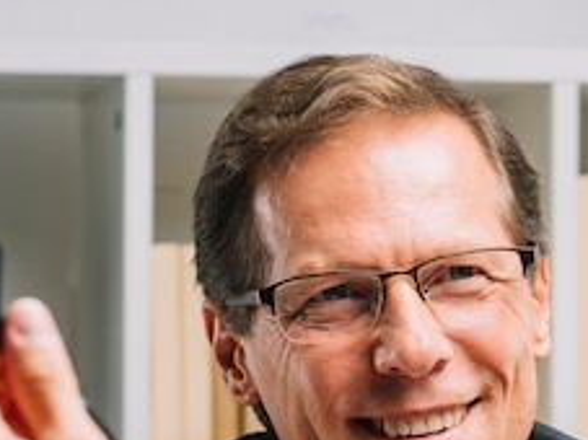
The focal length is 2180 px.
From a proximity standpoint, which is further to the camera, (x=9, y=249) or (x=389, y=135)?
(x=9, y=249)

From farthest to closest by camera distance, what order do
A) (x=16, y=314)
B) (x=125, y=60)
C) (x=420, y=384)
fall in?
1. (x=125, y=60)
2. (x=420, y=384)
3. (x=16, y=314)

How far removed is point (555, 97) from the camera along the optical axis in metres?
2.39

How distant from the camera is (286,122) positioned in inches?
72.8

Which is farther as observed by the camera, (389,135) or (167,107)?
(167,107)

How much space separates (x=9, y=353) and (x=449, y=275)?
109cm

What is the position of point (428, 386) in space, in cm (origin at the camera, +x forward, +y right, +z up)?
(176, 11, -13)

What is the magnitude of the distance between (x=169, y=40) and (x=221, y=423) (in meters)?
0.53

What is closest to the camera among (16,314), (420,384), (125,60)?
(16,314)

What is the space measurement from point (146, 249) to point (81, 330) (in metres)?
0.33

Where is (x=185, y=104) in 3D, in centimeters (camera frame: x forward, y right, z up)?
(261, -13, 14)

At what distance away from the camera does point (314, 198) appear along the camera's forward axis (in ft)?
5.96

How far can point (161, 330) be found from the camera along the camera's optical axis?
7.69 feet

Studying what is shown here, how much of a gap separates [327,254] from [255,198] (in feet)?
0.33

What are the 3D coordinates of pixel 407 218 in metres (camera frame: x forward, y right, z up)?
(1.80, 0.09, 0.00)

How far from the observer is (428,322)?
69.5 inches

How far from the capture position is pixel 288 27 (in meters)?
2.67

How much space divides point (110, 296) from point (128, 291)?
0.34 feet

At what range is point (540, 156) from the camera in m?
2.43

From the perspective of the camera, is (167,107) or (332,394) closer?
(332,394)

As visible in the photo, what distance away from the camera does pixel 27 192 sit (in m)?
2.68

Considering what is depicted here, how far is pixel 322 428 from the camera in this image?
177 centimetres

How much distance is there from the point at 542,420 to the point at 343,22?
590mm
